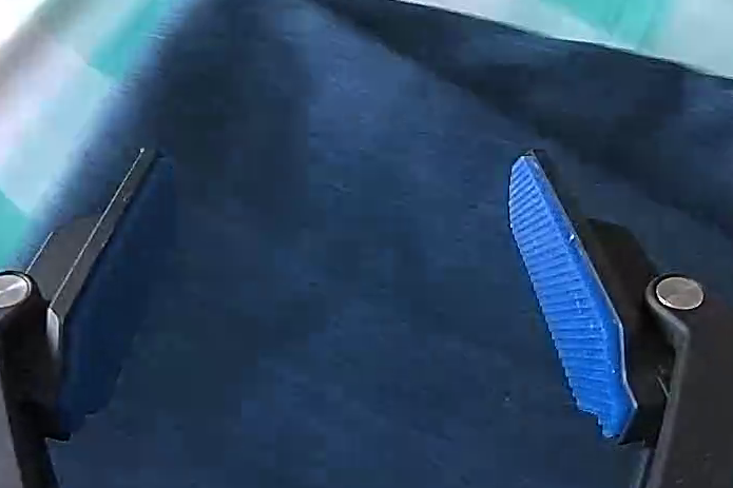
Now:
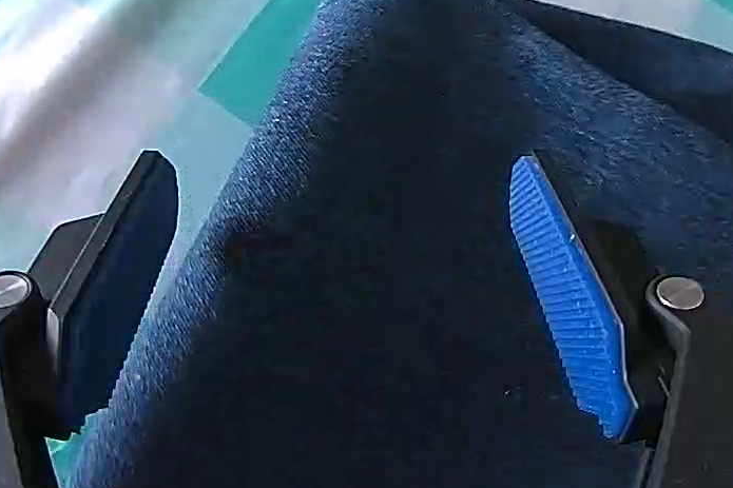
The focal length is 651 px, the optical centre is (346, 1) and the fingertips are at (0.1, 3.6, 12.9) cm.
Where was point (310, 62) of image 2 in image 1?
[154, 46]
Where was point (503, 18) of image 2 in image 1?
[314, 8]
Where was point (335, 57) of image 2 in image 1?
[172, 41]
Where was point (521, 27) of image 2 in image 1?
[331, 16]
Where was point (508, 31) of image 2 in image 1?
[320, 19]
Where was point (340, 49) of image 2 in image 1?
[175, 35]
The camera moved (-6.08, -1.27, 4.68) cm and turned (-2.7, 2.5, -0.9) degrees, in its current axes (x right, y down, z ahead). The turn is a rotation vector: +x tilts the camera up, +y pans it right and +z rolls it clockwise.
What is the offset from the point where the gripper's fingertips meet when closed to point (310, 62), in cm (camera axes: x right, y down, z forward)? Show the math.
Same point in image 1: (154, 46)
Lens distortion: small
Corrected for the turn = (154, 46) rotated by (2.7, -2.5, 0.9) degrees = (123, 12)
Shift in x = 123 - 310 = -187 px
Pixels from centre = 123 - 346 = -223 px
Depth = (focal length * move right - pixels from centre * move ahead) / shift = (651 * (-6.08) - (-223) * 4.68) / (-187) = (-3958.08 - (-1043.64)) / (-187) = -2914.44 / (-187) = 15.6 cm
Right of the camera = (x - centre x) * depth / focal length = (310 - 346) * 15.6 / 651 = -0.9 cm
Down from the camera = (y - centre y) * depth / focal length = (62 - 1) * 15.6 / 651 = 1.5 cm
Offset = (right, down, depth) - fingertips = (-0.9, 1.5, 15.6) - (0.1, 3.6, 12.9) = (-1.0, -2.1, 2.7) cm
Would the fingertips close on that exact spot? no
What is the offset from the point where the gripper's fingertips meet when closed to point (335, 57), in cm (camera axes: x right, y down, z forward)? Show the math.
Same point in image 1: (172, 41)
Lens distortion: small
Corrected for the turn = (172, 41) rotated by (2.7, -2.5, 0.9) degrees = (141, 8)
Shift in x = 141 - 335 = -194 px
Pixels from centre = 141 - 346 = -205 px
Depth = (focal length * move right - pixels from centre * move ahead) / shift = (651 * (-6.08) - (-205) * 4.68) / (-194) = (-3958.08 - (-959.4)) / (-194) = -2998.68 / (-194) = 15.5 cm
Right of the camera = (x - centre x) * depth / focal length = (335 - 346) * 15.5 / 651 = -0.3 cm
Down from the camera = (y - centre y) * depth / focal length = (57 - 1) * 15.5 / 651 = 1.3 cm
Offset = (right, down, depth) - fingertips = (-0.3, 1.3, 15.5) - (0.1, 3.6, 12.9) = (-0.4, -2.3, 2.6) cm
Would the fingertips close on that exact spot? no
